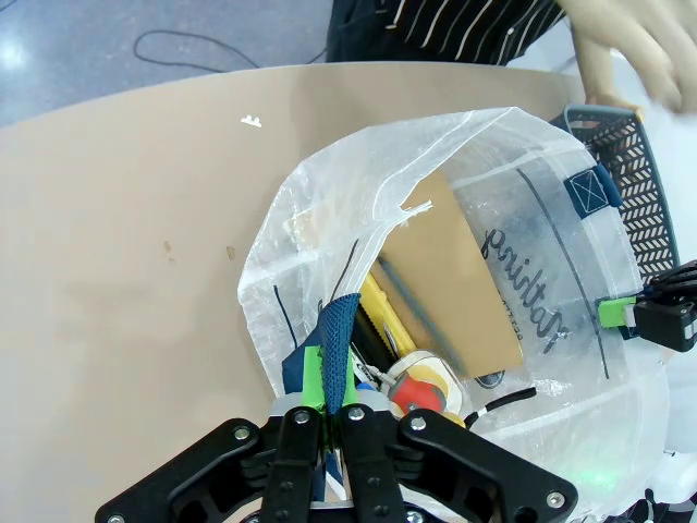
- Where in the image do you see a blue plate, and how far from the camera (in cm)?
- I'd need a view that shows the blue plate, and this one doesn't.
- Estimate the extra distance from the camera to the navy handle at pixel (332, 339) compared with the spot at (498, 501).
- Roughly 5.4 centimeters.
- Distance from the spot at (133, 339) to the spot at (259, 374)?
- Roughly 12.2 centimeters.
